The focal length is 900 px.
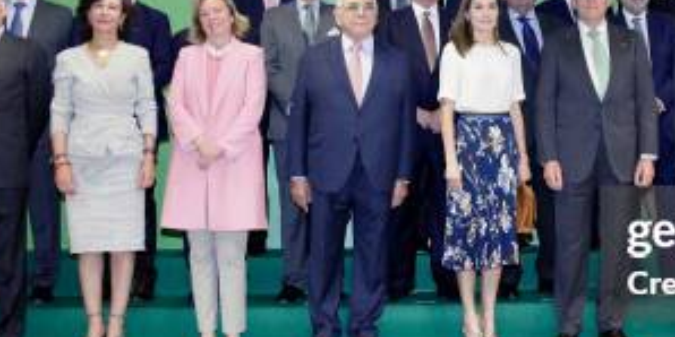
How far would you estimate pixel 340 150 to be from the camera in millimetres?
4139

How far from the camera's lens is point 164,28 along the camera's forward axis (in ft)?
16.7

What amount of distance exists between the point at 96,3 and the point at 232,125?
826 mm

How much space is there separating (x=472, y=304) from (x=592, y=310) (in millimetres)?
752

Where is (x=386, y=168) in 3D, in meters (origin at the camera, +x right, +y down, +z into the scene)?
(0.23, 0.00, 4.17)

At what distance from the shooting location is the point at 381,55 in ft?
13.8

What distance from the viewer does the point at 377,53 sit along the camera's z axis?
13.8 feet

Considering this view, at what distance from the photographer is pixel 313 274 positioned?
14.0 ft

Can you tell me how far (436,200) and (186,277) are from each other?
1.52m

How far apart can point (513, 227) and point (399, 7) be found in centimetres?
151

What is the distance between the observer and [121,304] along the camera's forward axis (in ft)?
14.5

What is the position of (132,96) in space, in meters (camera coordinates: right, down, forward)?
(-0.93, -0.34, 4.32)

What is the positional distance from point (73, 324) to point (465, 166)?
2.13 metres

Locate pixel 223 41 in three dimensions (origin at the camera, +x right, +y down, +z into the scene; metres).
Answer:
(-0.52, -0.59, 4.28)

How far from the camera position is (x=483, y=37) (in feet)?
13.4

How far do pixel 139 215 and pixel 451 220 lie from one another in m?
1.43

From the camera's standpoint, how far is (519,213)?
4.34 metres

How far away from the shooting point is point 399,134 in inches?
165
